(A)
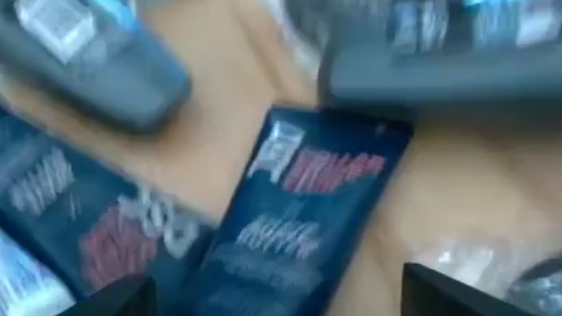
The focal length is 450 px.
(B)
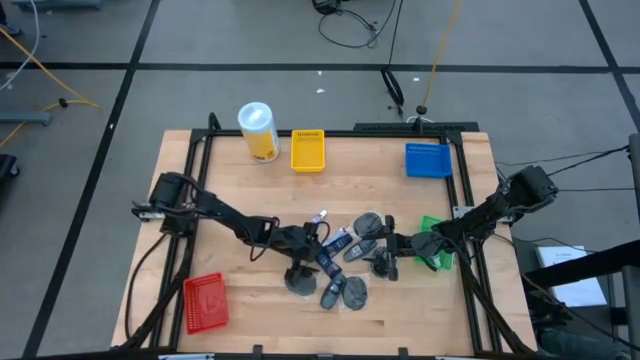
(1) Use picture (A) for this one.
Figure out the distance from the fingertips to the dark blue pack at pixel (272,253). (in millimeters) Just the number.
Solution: 7
